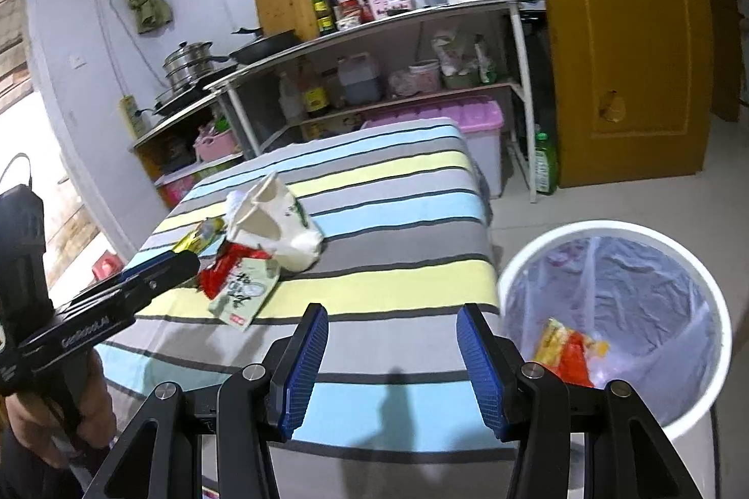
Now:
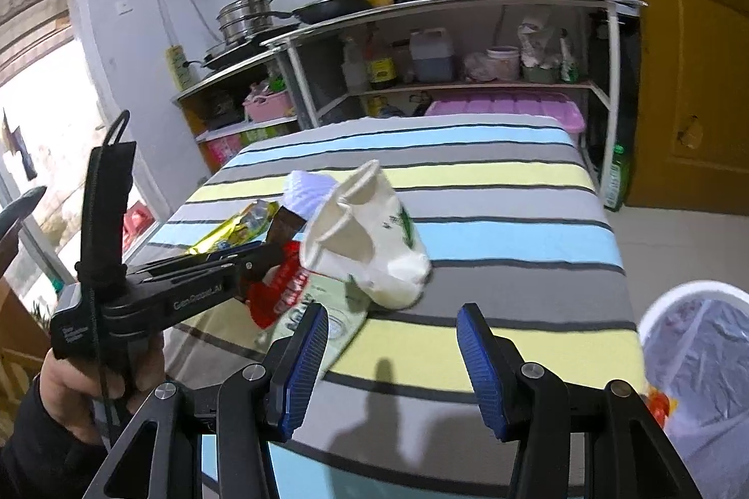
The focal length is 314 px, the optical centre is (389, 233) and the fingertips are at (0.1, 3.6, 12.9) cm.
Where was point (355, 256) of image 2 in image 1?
[265, 234]
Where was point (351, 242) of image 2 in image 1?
[260, 225]
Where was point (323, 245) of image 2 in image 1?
[239, 226]
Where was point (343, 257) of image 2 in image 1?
[255, 235]
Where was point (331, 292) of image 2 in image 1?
[258, 268]
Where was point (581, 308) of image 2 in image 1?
[436, 249]
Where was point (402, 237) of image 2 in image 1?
[299, 221]
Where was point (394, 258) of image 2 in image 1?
[295, 236]
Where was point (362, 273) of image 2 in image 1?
[271, 246]
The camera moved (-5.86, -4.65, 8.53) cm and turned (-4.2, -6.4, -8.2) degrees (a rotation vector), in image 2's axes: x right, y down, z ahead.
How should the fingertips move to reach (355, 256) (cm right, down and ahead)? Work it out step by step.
Same point in image 1: (265, 234)
Lens distortion: small
With the camera's turn undone = (265, 234) rotated by (4.2, 6.4, 8.2) degrees = (306, 197)
Parallax in y = 197 - 256 = -59 px
Pixels from centre = 197 - 233 = -36 px
Depth = (focal length * move down - pixels from centre * move ahead) / parallax = (314 * (-4.65) - (-36) * 8.53) / (-59) = (-1460.1 - (-307.08)) / (-59) = -1153.02 / (-59) = 19.5 cm
Right of the camera = (x - centre x) * depth / focal length = (355 - 389) * 19.5 / 314 = -2.1 cm
Down from the camera = (y - centre y) * depth / focal length = (256 - 233) * 19.5 / 314 = 1.4 cm
From the fingertips = (right, down, depth) - fingertips = (-2.1, 1.4, 19.5) - (0.1, 3.6, 12.9) = (-2.2, -2.2, 6.6) cm
Would the fingertips close on that exact spot? no
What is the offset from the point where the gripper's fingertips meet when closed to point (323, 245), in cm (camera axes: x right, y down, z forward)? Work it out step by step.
Same point in image 1: (239, 226)
Lens distortion: too large to triangulate
Depth ~ 17.0 cm
Right of the camera = (x - centre x) * depth / focal length = (323 - 389) * 17.0 / 314 = -3.6 cm
Down from the camera = (y - centre y) * depth / focal length = (245 - 233) * 17.0 / 314 = 0.6 cm
From the fingertips = (right, down, depth) - fingertips = (-3.6, 0.6, 17.0) - (0.1, 3.6, 12.9) = (-3.7, -3.0, 4.1) cm
Would the fingertips close on that exact spot? no
